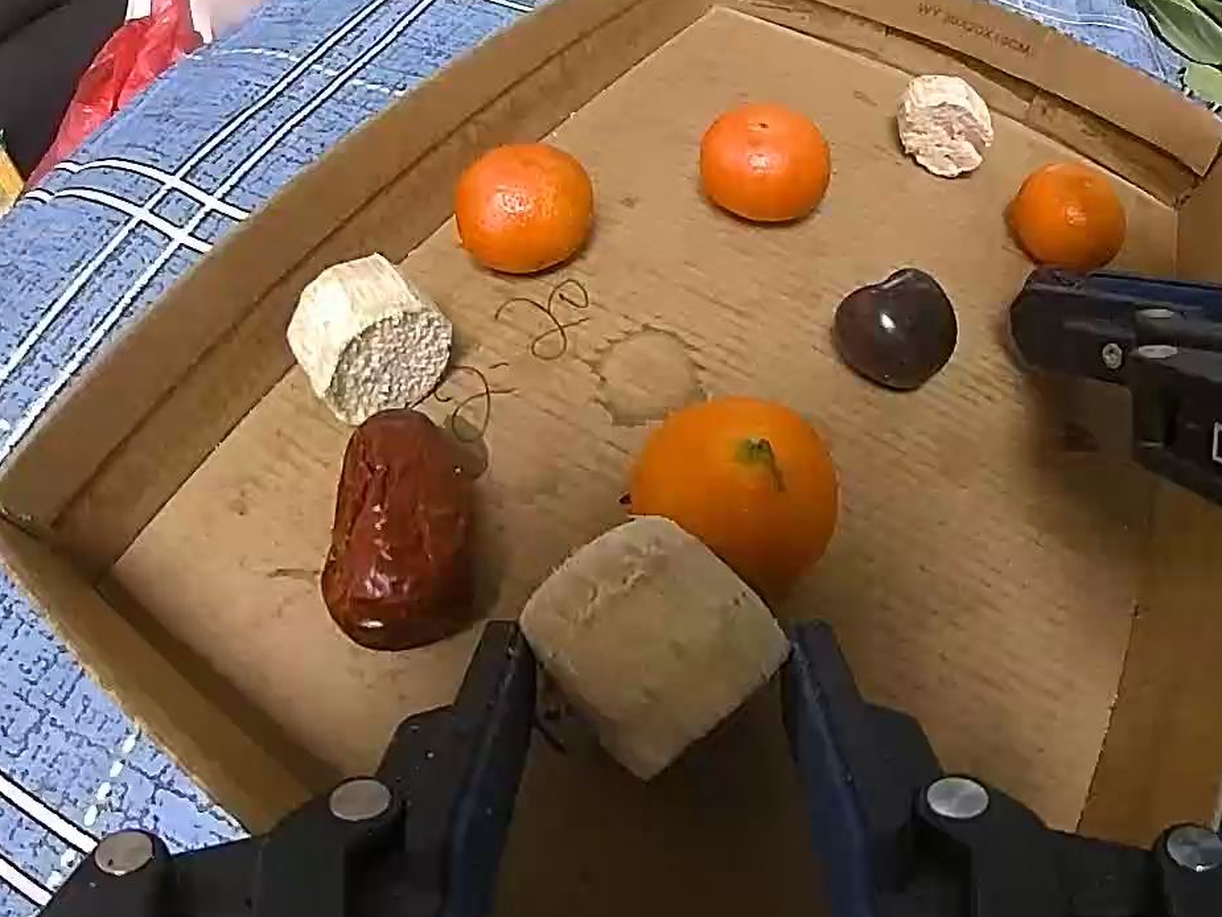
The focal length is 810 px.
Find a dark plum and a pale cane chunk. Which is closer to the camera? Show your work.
Dark plum: at (893, 328), depth ≈ 16.6 cm
Pale cane chunk: at (650, 636), depth ≈ 10.4 cm
Compare the depths: 10.4 < 16.6
Answer: pale cane chunk
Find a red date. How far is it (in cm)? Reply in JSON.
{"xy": [400, 531], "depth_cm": 12.4}
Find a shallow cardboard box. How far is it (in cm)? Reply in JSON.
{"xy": [346, 175], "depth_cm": 16.8}
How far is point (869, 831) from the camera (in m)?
0.072
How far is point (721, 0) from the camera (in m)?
0.284
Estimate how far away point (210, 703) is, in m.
0.119
